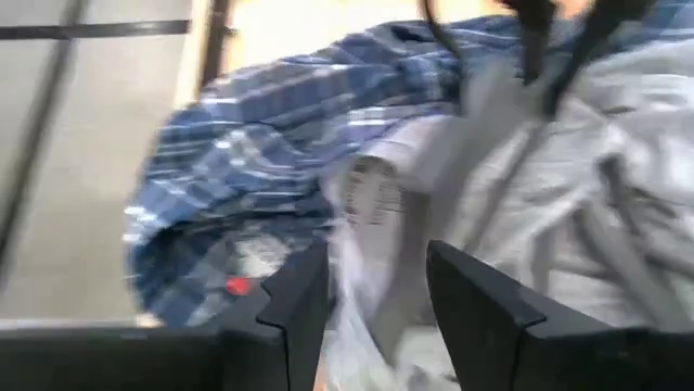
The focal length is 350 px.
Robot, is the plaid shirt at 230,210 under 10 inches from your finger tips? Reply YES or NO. YES
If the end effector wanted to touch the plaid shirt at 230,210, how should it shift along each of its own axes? left 4.2 inches, down 2.0 inches, forward 6.5 inches
